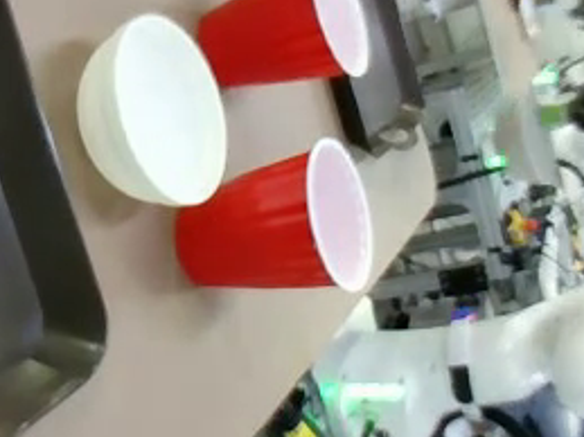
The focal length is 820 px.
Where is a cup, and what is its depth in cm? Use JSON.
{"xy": [292, 224], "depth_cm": 47.8}
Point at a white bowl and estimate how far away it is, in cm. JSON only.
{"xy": [149, 109], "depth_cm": 46.5}
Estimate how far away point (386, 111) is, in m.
1.01
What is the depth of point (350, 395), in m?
1.02
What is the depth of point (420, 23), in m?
2.73
